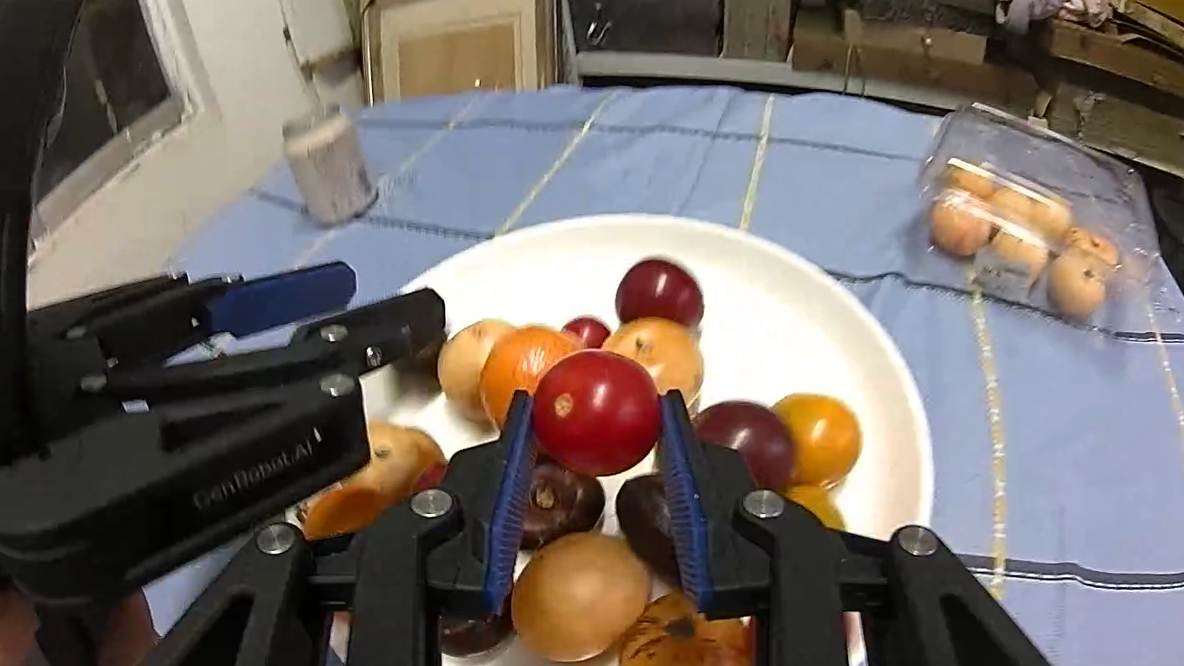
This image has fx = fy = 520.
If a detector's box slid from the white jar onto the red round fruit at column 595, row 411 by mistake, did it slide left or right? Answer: right
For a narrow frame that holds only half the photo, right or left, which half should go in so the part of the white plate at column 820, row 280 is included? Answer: right
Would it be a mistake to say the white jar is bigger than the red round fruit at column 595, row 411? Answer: no
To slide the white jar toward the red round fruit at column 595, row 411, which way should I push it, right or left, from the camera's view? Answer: right
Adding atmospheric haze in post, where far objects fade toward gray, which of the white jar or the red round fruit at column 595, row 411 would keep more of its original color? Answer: the red round fruit
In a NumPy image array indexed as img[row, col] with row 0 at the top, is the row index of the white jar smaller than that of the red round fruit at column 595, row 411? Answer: yes
